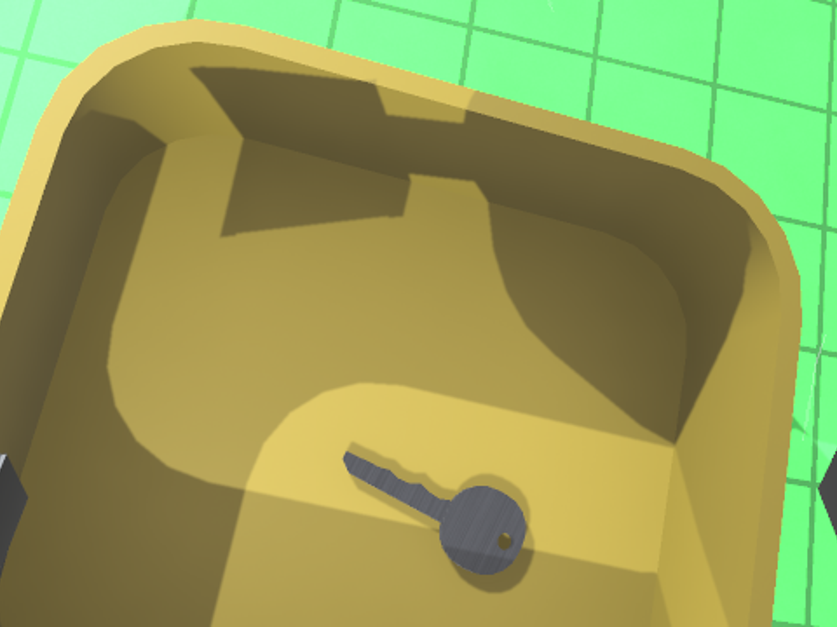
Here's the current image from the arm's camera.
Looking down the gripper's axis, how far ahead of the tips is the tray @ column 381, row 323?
9.0cm.
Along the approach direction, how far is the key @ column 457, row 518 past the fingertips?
Still 5.2cm.
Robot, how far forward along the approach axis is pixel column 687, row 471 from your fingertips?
6.2cm or so.
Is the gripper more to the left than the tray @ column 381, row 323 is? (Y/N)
N
